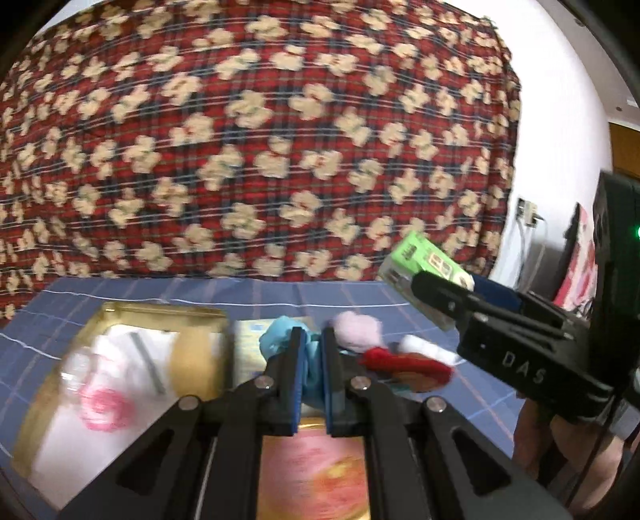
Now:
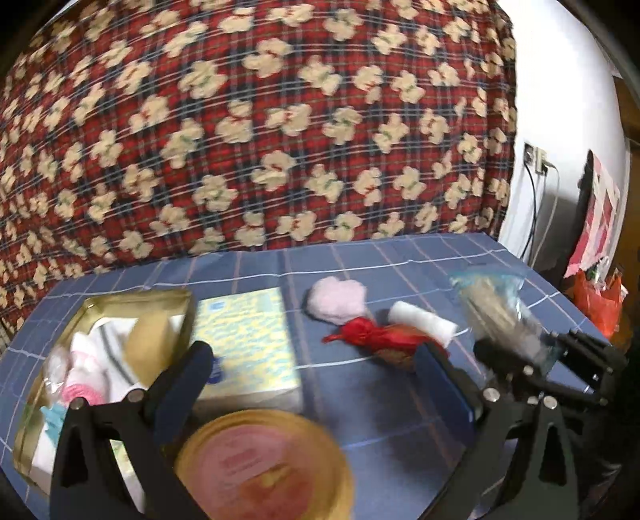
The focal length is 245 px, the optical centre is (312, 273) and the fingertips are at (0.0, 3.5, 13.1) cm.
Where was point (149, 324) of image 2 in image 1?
[193, 337]
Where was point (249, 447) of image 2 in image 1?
[314, 446]
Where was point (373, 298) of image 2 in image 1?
[385, 332]
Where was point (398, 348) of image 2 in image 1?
[416, 370]
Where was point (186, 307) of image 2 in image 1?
[222, 325]
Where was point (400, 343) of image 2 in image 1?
[418, 366]
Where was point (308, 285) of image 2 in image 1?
[326, 317]
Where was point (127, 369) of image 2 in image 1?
[160, 379]
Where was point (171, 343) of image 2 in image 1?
[216, 357]
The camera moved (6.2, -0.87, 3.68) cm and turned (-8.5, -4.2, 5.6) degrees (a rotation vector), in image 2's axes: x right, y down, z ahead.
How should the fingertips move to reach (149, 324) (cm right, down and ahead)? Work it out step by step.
In image 1: (193, 337)
Lens distortion: too large to triangulate
Depth ≈ 19.4 cm
Right of the camera ≈ -15.8 cm
Down from the camera ≈ 4.9 cm
From the fingertips = (right, down, depth) − fingertips = (-15.8, 4.9, 19.4) − (0.0, 3.5, 13.1) = (-15.8, 1.4, 6.3) cm
Is that point where the fingertips would close? no
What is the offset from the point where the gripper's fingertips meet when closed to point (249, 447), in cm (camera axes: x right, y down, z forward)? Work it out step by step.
In image 1: (314, 446)
Lens distortion: too large to triangulate
Depth ≈ 12.0 cm
Right of the camera ≈ -3.9 cm
Down from the camera ≈ 10.8 cm
From the fingertips = (right, down, depth) − fingertips = (-3.9, 10.8, 12.0) − (0.0, 3.5, 13.1) = (-3.9, 7.3, -1.1) cm
Is that point where the fingertips would close? no
